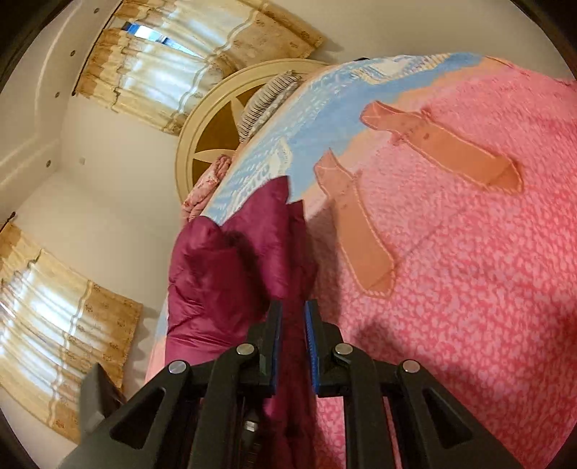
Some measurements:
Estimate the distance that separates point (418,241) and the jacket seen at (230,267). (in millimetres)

I'd say 134 millimetres.

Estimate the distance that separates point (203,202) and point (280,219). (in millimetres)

I'd say 1413 millimetres.

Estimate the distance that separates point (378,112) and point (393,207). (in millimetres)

I'd say 209 millimetres.

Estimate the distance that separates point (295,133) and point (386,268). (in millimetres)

I'd say 537 millimetres.

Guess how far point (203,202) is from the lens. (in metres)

1.430 metres or so.

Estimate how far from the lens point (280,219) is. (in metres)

That's 0.186 metres.

